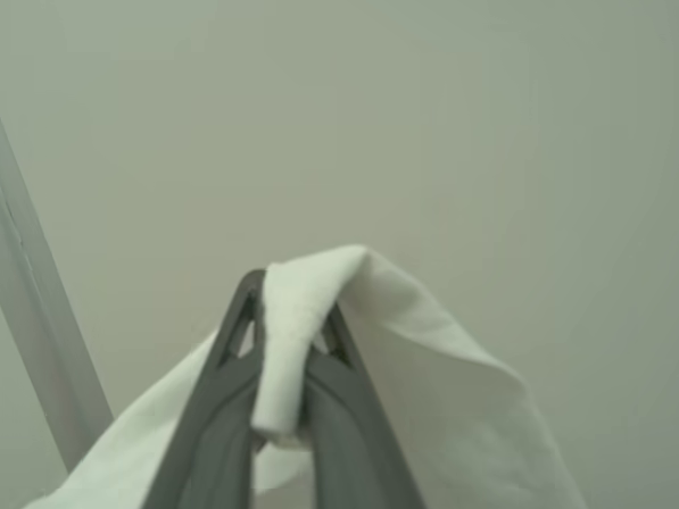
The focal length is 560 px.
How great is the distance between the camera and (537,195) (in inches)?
19.45

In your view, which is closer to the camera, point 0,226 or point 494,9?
point 494,9

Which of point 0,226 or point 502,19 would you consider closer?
point 502,19

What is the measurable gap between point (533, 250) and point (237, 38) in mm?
314

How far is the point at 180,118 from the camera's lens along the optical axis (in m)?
0.494

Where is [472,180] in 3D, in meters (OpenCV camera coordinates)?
(0.112, -0.063, 0.494)

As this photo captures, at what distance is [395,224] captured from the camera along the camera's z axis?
505 millimetres

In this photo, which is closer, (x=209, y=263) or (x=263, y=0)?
(x=263, y=0)

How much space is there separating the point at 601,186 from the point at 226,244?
12.69 inches

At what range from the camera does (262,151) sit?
498mm

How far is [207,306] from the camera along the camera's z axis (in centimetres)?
52.8

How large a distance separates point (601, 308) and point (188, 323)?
14.50 inches

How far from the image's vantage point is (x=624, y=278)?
19.83 inches

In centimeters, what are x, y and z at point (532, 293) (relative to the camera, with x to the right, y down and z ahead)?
(16.5, 3.4, 51.1)

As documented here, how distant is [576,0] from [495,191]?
0.161 metres

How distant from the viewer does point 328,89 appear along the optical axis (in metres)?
0.484

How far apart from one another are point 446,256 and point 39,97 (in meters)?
0.403

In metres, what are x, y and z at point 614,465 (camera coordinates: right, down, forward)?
(0.243, 0.188, 0.536)

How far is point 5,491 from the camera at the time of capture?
0.582 meters

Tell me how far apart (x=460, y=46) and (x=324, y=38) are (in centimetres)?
11.1

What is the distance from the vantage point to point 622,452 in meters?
0.533
